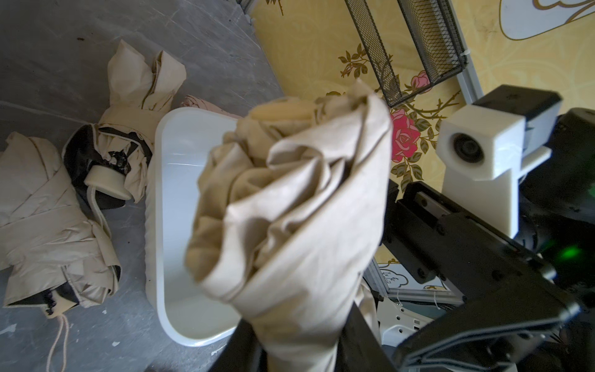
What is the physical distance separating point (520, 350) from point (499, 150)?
10.2 centimetres

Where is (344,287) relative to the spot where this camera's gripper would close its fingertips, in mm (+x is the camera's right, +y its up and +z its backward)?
(15, 18, 28)

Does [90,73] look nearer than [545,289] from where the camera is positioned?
No

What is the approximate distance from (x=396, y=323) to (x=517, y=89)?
378 mm

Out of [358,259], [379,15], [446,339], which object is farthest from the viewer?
[379,15]

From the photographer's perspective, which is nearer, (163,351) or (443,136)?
(443,136)

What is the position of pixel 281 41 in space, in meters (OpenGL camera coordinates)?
(-0.053, 0.396, -0.630)

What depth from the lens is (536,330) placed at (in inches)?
3.89

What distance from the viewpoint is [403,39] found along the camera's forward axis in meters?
0.47

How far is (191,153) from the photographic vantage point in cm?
35.4

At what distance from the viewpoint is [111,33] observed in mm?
337

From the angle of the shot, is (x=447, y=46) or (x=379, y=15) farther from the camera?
(x=379, y=15)

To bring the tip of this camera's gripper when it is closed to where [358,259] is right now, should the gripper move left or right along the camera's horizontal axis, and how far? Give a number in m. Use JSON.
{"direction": "right", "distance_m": 0.020}

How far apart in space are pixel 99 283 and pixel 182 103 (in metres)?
0.30

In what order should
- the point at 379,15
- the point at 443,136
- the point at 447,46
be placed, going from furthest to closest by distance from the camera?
the point at 379,15
the point at 447,46
the point at 443,136

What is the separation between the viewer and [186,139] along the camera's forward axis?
311 millimetres

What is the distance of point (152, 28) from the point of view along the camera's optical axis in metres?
0.39

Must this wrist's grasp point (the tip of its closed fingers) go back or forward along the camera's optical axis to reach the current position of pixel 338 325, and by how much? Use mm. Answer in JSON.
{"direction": "back", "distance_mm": 27}

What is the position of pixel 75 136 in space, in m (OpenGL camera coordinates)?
(-0.269, 0.049, -0.249)

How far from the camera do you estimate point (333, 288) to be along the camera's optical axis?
0.217 ft

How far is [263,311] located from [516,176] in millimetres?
148

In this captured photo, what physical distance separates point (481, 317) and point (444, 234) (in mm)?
64

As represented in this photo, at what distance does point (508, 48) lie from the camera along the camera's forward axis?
0.40m

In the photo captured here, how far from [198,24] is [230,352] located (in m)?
0.59

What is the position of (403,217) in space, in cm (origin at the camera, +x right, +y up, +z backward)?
(9.7, -3.2, -19.3)

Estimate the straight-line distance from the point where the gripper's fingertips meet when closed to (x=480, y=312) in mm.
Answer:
94

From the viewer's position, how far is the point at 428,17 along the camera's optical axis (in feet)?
1.34
